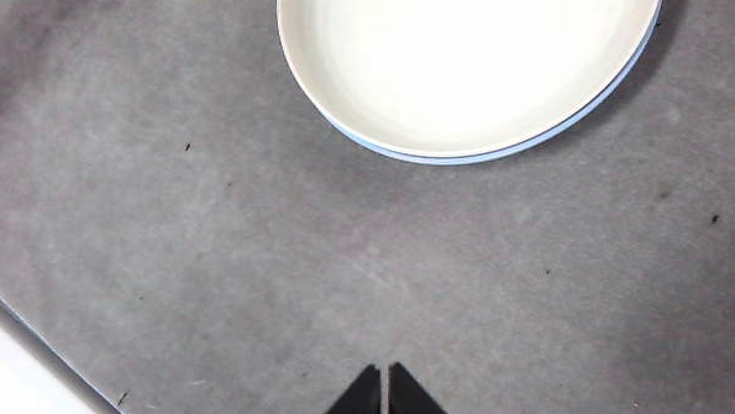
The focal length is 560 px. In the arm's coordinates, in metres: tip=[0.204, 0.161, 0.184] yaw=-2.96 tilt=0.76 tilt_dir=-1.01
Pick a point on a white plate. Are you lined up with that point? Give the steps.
White plate: at (470, 47)
Going straight down, the gripper lands at: (490, 411)
Offset right in the picture ≈ 0.002 m
Offset up in the picture ≈ 0.192 m
Picture right, in the arm's axes = (cos(yaw), sin(yaw)) = (cos(-2.96), sin(-2.96)) = (-0.984, -0.181)
Picture up, in the arm's axes = (-sin(yaw), cos(yaw)) = (0.181, -0.984)
Move = offset right × picture right + offset up × picture up = 0.002 × (-0.984, -0.181) + 0.192 × (0.181, -0.984) = (0.033, -0.189) m
Goal = tip + move = (0.204, 0.161) + (0.033, -0.189) = (0.237, -0.028) m
Distance to move = √(0.033² + (-0.189)²) = 0.192 m
Lined up (within 0.02 m)? 0.192 ≥ 0.02, so no
